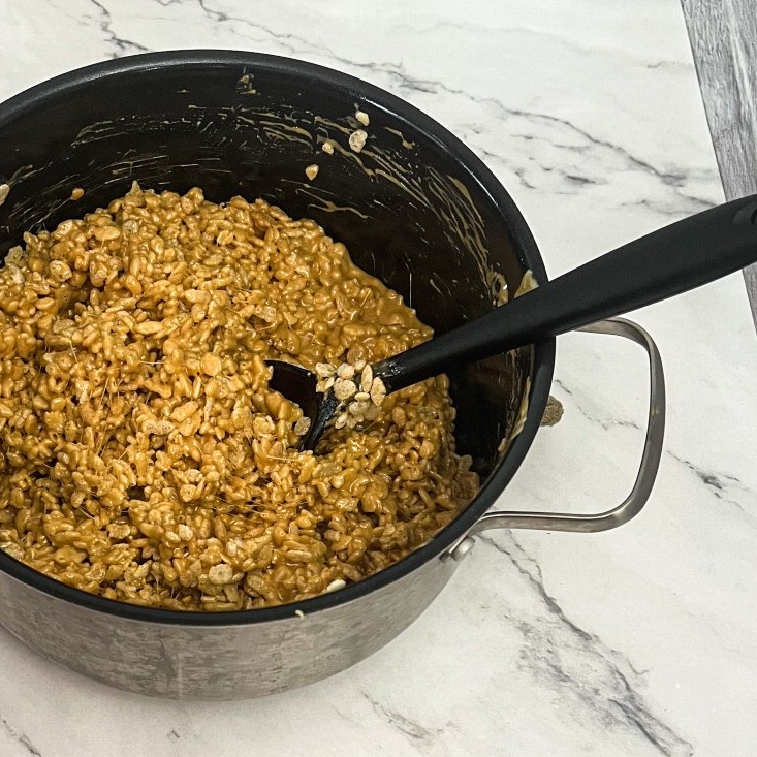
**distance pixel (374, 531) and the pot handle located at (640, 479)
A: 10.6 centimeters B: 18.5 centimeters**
A

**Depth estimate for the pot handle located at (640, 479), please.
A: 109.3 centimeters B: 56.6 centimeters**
B

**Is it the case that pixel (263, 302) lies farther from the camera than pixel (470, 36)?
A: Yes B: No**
B

